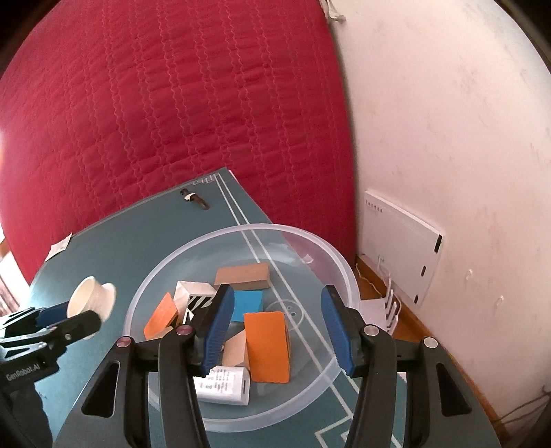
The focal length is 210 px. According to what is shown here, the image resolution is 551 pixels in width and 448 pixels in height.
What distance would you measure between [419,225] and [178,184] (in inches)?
31.51

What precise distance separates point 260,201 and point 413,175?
1.746 ft

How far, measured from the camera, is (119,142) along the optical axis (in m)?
0.494

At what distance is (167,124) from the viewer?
531 mm

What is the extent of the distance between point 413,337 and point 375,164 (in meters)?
0.739

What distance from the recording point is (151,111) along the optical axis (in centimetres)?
48.9

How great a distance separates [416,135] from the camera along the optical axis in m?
0.479

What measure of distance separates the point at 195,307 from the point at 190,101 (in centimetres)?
61.2

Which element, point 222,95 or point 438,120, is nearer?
point 438,120

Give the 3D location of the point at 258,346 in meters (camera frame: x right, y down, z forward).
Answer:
(-0.013, 0.083, 0.142)

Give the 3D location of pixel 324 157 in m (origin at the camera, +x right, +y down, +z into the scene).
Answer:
(0.183, -0.291, 0.755)

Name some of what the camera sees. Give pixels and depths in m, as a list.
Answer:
- black-and-white box (194, 295): 0.195 m
- blue block (247, 305): 0.184 m
- white panel (403, 241): 0.685 m
- brown block (242, 275): 0.225 m
- bowl (339, 262): 0.188 m
- white charger (224, 386): 0.120 m

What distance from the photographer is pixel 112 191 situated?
1.805ft

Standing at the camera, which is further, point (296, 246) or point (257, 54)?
point (257, 54)

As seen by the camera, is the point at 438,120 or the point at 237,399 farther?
the point at 438,120

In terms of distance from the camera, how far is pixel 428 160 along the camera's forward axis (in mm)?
472

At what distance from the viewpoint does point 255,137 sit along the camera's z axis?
643mm

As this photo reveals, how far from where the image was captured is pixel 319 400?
120 mm
